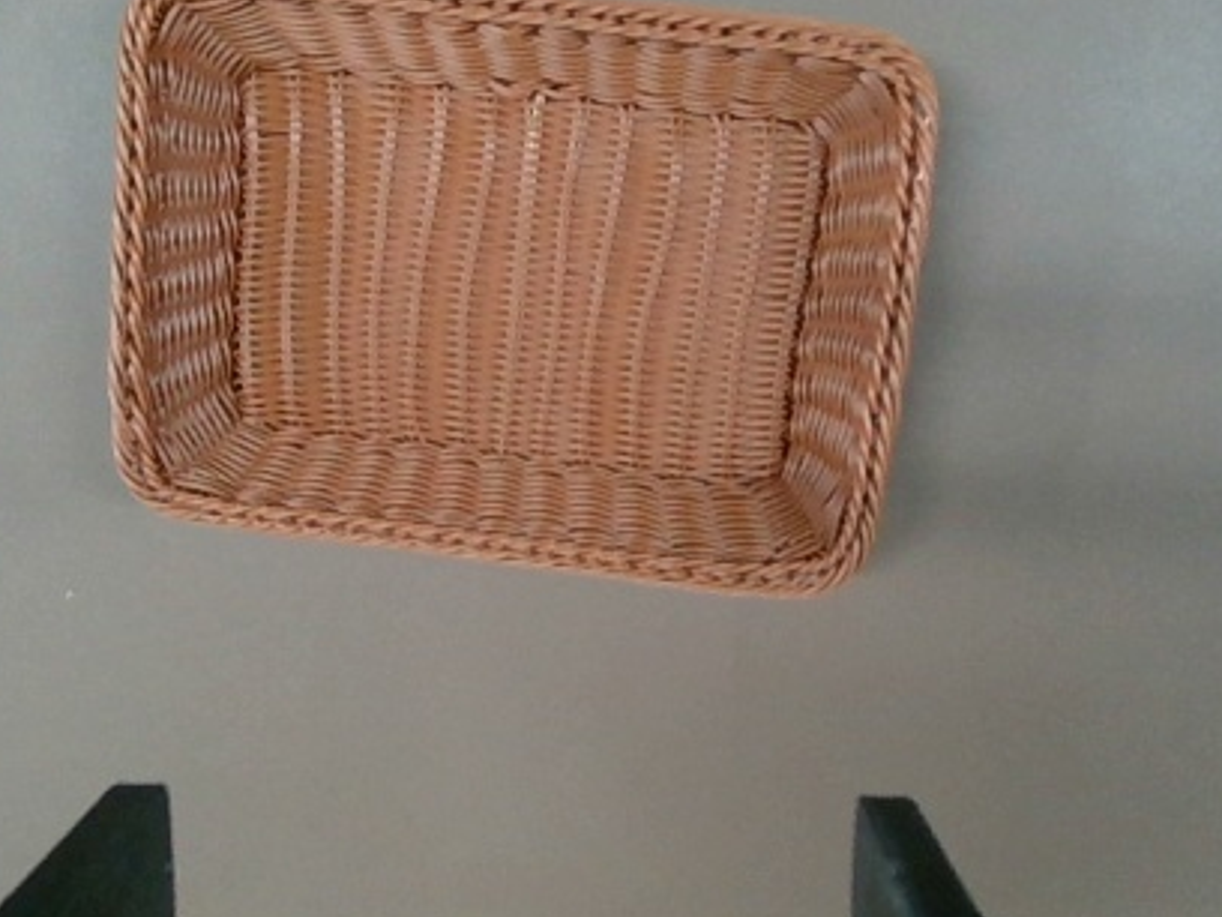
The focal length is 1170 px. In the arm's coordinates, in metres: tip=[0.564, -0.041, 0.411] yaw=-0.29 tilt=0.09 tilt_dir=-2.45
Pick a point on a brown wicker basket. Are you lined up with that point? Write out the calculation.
Brown wicker basket: at (522, 274)
Spot straight below the gripper: (606, 414)
Offset right in the picture ≈ -0.039 m
Offset up in the picture ≈ 0.068 m
Picture right, in the arm's axes = (cos(yaw), sin(yaw)) = (cos(-0.29), sin(-0.29)) = (0.958, -0.286)
Picture up, in the arm's axes = (-sin(yaw), cos(yaw)) = (0.286, 0.958)
Move = offset right × picture right + offset up × picture up = -0.039 × (0.958, -0.286) + 0.068 × (0.286, 0.958) = (-0.018, 0.076) m
Goal = tip + move = (0.564, -0.041) + (-0.018, 0.076) = (0.546, 0.035) m
Length of the move = √((-0.018)² + 0.076²) = 0.078 m
Lined up (within 0.02 m)? 0.078 ≥ 0.02, so no
